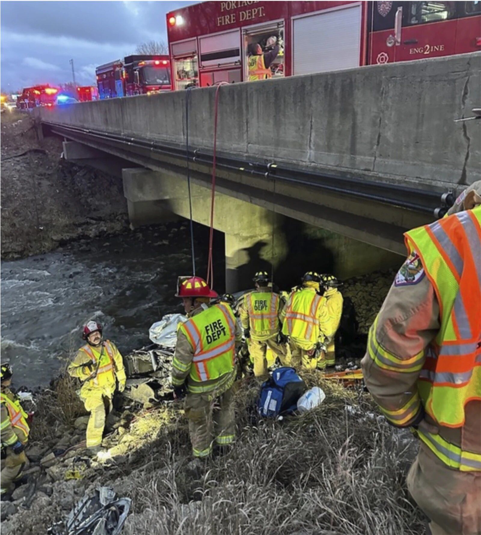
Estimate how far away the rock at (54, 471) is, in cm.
484.0
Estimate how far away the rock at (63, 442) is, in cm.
566.8
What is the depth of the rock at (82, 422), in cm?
612.5
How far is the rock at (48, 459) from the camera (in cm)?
522.3
